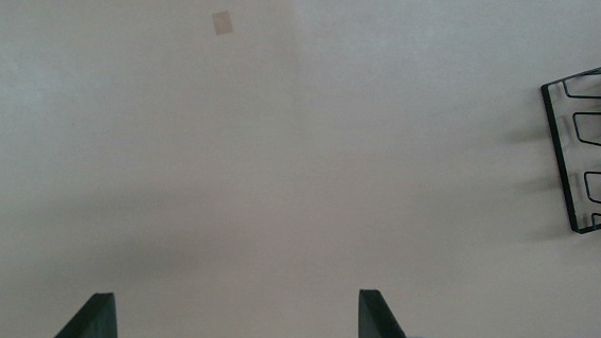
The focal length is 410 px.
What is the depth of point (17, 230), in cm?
58.7
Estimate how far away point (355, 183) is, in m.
0.589
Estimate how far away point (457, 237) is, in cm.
59.9
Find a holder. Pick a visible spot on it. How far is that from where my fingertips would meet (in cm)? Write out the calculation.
Where the fingertips would meet: at (239, 298), depth: about 16.4 cm
Holder: at (575, 155), depth: about 59.0 cm
Forward = object depth - fingertip depth = 59.0 - 16.4 = 42.6 cm
Right of the fingertips: about 46.0 cm
Down from the fingertips: about -4.5 cm
Straight-line distance = sqrt(forward^2 + right^2 + down^2) = sqrt(42.6^2 + 46.0^2 + (-4.5)^2) = 62.9 cm
